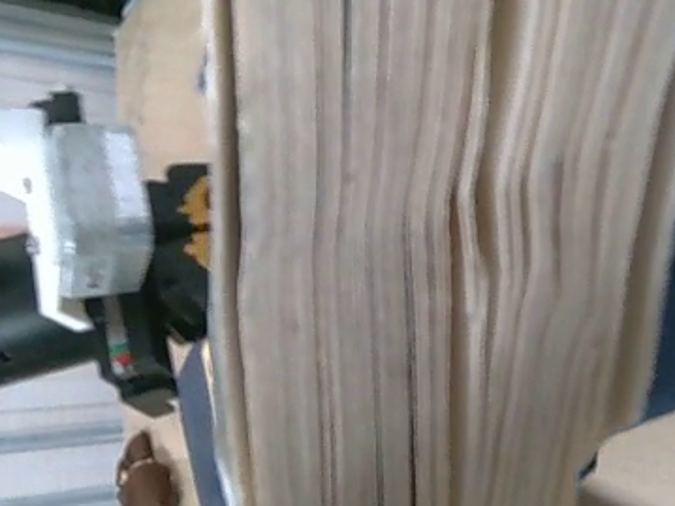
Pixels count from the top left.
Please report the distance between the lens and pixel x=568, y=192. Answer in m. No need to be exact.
Somewhere near 0.05 m.
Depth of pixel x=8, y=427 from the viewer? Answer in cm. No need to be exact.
Looks like 82 cm.
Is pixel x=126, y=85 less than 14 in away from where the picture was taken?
no
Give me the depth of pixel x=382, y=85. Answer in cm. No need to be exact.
Around 5 cm.
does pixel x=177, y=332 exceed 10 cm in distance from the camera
yes
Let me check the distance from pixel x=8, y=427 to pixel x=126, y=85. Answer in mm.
It's about 398 mm.
